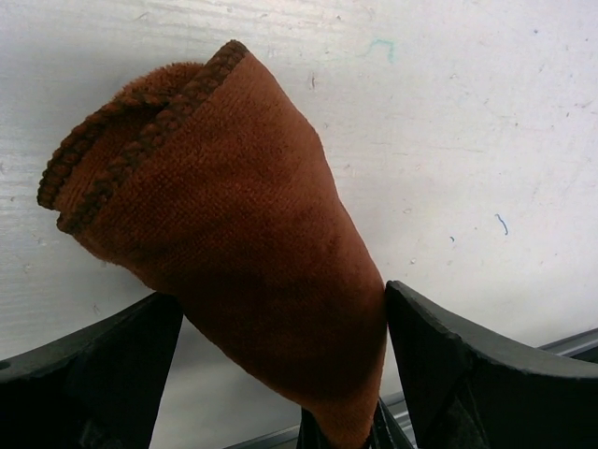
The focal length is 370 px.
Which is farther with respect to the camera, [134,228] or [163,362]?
[163,362]

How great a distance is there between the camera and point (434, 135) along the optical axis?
190 mm

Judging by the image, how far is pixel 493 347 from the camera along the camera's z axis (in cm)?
8.2

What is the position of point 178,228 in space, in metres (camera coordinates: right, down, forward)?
(-0.031, 0.000, 0.091)

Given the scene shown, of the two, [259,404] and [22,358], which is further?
[259,404]

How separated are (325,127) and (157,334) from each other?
108mm

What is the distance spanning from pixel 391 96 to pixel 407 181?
0.046 m

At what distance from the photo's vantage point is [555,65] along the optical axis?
208 millimetres

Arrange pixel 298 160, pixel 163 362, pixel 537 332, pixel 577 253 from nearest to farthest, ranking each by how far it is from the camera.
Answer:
pixel 298 160, pixel 163 362, pixel 577 253, pixel 537 332

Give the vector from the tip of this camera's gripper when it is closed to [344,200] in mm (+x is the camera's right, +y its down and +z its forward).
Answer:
(28, -38, 34)

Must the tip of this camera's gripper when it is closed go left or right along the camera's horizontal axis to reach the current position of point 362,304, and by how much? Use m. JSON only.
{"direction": "right", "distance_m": 0.028}

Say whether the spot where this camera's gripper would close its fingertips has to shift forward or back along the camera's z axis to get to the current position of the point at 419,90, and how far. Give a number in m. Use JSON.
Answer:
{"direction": "forward", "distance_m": 0.027}

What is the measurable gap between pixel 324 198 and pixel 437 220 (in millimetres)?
128

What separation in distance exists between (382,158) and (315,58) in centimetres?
5.9

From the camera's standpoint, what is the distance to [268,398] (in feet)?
0.709

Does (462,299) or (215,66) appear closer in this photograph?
(215,66)

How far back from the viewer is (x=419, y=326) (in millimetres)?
110

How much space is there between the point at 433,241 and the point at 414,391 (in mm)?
124

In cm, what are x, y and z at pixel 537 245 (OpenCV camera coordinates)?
(17.6, 1.4, 27.3)

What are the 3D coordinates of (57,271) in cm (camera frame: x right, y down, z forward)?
(-9.6, 1.7, 14.0)

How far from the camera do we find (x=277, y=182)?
0.099m

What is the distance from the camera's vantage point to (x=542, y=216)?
0.260 metres

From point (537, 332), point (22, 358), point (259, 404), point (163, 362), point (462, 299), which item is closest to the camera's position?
point (22, 358)

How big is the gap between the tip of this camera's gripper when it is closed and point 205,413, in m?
0.105

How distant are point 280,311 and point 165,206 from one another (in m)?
0.049

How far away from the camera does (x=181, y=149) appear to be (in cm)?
8.5

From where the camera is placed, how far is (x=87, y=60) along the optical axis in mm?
118
